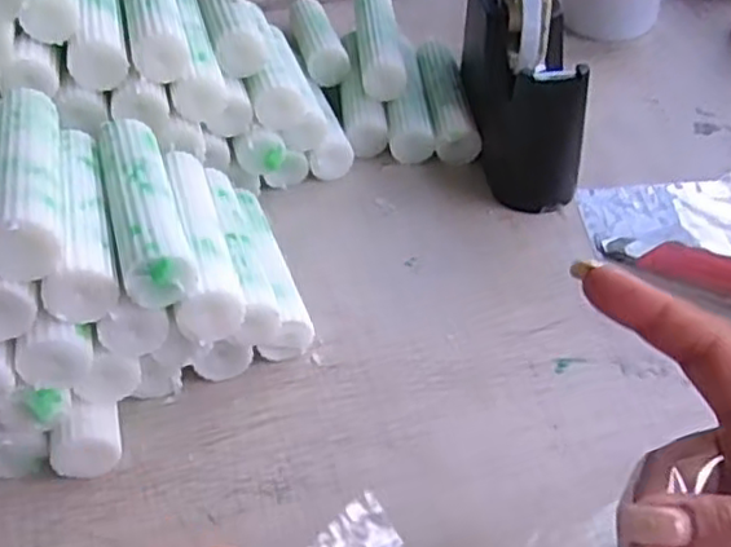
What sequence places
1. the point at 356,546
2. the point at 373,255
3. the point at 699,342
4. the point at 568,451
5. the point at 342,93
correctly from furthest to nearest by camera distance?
the point at 342,93, the point at 373,255, the point at 568,451, the point at 356,546, the point at 699,342

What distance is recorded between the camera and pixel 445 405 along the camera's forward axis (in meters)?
0.44

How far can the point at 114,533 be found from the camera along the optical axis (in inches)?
15.46

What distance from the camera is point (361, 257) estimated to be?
541mm

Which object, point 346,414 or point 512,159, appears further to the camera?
point 512,159

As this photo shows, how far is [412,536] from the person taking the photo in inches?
15.38

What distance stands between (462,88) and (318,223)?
169mm

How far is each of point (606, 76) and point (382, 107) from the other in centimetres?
20.6

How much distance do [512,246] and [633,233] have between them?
79 mm

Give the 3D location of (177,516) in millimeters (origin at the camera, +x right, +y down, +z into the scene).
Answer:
(-92, 119, 397)

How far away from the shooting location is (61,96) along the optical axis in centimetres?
47.1

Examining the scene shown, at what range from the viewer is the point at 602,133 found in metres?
0.63

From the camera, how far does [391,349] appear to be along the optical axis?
47.6 centimetres

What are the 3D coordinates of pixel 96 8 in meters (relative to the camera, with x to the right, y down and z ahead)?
(-0.165, -0.162, 0.493)

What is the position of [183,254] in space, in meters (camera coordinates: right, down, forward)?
(-0.084, -0.009, 0.375)

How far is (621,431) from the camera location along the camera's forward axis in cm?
41.8

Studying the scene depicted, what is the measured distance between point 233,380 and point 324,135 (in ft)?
0.67

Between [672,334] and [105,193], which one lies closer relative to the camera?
[672,334]

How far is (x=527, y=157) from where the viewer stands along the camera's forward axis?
0.54m

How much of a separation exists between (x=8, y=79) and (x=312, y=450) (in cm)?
27.2

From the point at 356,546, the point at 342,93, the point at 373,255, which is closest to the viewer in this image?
the point at 356,546

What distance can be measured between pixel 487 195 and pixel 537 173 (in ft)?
0.14

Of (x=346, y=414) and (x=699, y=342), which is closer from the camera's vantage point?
(x=699, y=342)
